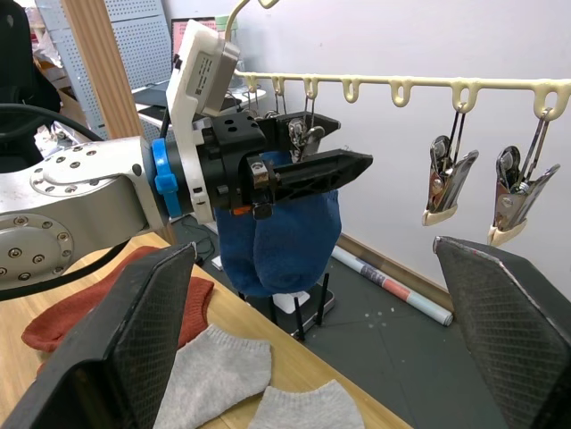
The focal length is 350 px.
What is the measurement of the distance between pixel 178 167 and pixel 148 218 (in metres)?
0.037

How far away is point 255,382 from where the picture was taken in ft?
1.059

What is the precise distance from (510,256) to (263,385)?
0.966 ft

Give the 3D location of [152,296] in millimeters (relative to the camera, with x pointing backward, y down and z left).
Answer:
(-73, 18, 28)

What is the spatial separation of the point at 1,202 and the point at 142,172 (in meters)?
0.069

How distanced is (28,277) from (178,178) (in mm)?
97

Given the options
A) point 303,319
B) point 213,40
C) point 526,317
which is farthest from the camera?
point 303,319

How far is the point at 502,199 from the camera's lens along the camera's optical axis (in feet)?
0.626

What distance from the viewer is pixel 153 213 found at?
211 mm

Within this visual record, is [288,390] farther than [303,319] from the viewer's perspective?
No

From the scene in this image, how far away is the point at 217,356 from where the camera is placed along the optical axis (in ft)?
1.125

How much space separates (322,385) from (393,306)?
0.943 meters

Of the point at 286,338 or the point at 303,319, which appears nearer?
the point at 286,338

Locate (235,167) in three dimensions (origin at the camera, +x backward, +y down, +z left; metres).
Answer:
(-0.208, -0.027, 0.030)

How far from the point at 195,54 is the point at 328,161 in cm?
10.5

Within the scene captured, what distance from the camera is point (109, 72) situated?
461mm

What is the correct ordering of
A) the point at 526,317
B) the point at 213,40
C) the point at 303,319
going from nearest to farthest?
the point at 526,317 < the point at 213,40 < the point at 303,319

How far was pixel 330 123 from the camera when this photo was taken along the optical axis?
0.843 ft

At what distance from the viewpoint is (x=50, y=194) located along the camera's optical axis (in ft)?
0.595

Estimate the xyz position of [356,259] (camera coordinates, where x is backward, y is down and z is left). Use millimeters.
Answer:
(-1308, 176, -268)

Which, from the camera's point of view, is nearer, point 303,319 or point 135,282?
point 135,282

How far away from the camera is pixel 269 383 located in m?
0.327

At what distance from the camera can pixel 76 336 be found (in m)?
0.061
